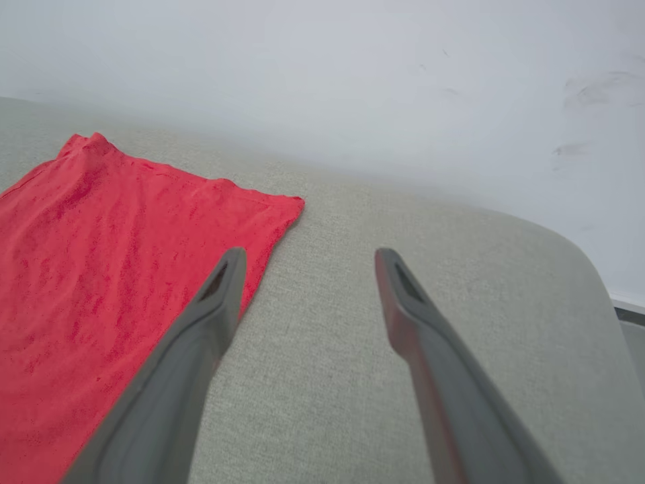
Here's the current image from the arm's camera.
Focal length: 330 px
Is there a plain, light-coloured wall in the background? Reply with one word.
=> Yes
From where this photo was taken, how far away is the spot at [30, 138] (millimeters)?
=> 436 mm
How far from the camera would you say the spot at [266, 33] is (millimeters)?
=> 511 mm
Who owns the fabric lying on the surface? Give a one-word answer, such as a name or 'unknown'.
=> Unknown
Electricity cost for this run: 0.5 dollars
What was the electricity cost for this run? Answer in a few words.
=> 0.5 dollars
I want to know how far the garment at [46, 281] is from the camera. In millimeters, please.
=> 288 mm
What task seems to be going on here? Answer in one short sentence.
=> The gripper seems to be about to handle or fold a piece of cloth.
